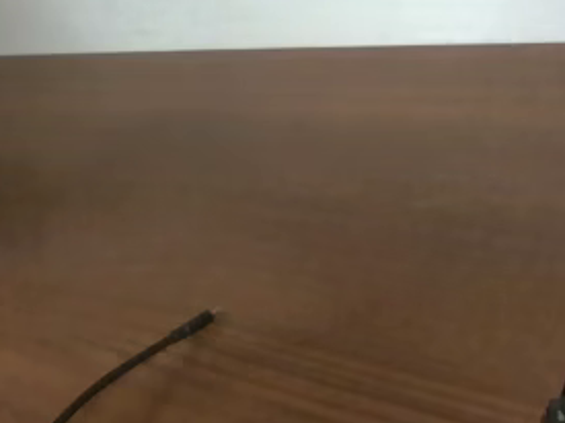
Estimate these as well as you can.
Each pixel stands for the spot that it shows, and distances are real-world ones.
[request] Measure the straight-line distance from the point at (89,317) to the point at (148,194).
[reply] about 5.1 inches
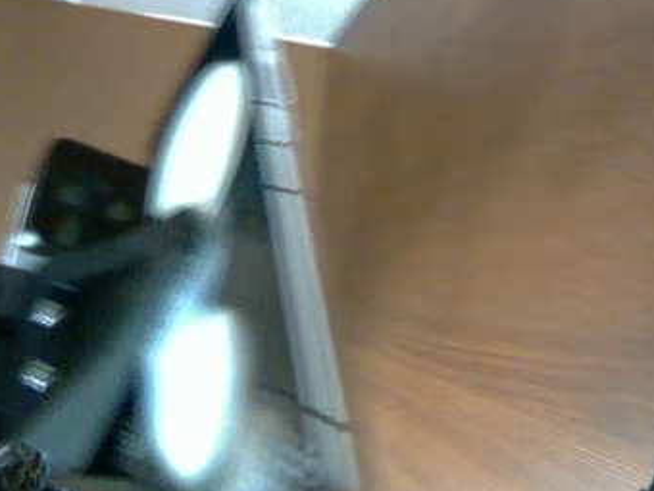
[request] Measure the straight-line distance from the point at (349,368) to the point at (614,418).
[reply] about 16.4 inches
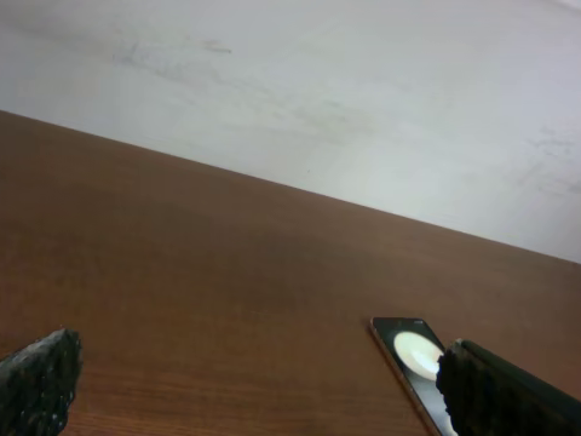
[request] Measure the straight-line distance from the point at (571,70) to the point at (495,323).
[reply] about 15.8 inches
